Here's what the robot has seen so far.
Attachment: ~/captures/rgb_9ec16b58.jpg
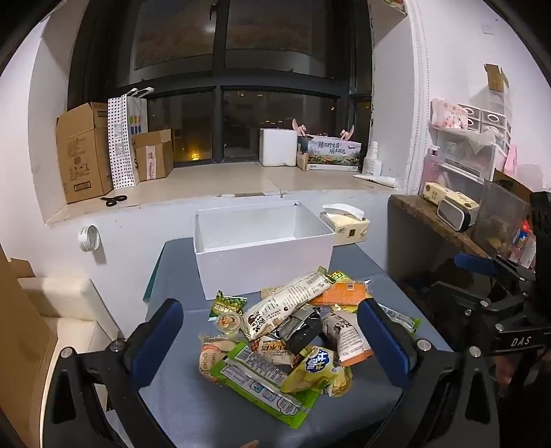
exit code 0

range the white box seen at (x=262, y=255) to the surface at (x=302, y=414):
11.1 in
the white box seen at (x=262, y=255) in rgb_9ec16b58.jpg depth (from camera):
15.5 in
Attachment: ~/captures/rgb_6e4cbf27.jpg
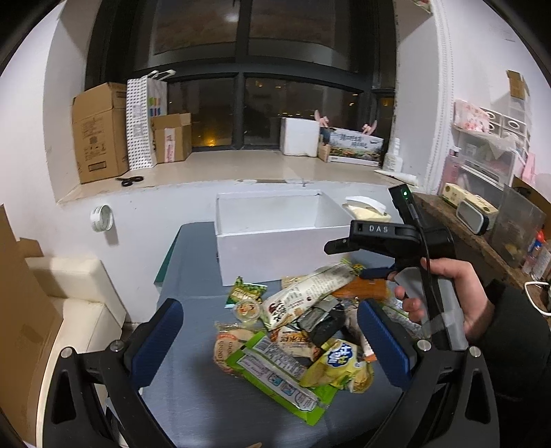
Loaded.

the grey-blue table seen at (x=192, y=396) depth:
8.5 in
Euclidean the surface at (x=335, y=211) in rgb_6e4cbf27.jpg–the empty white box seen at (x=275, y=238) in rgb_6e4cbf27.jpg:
8.2 in
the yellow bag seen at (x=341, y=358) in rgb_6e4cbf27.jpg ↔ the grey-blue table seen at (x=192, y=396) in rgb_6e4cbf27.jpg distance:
8.3 in
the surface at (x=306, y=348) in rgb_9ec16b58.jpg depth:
11.0 in
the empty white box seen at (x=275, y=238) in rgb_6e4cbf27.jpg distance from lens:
14.6 in
